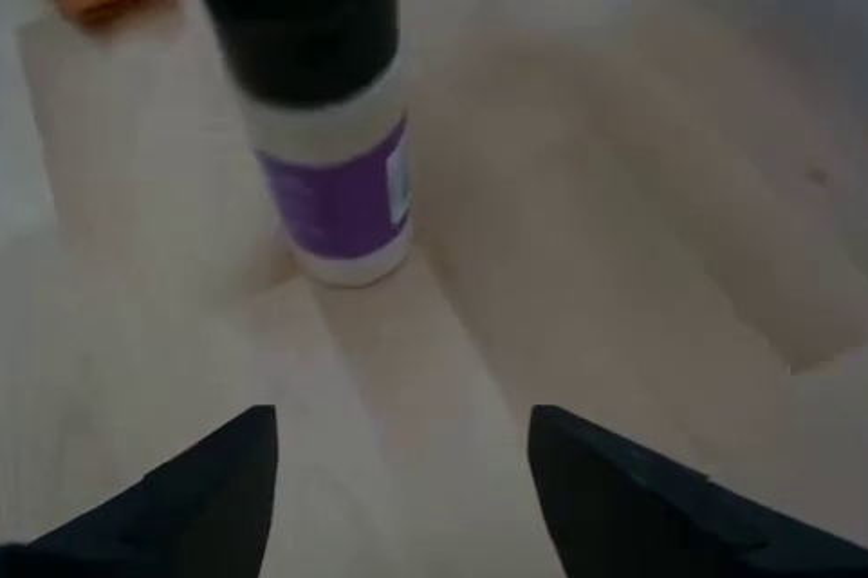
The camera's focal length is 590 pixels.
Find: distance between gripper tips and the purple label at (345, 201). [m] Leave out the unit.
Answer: 0.083
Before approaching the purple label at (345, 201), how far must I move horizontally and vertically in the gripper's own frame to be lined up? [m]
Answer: 0.012 to the left, 0.030 up
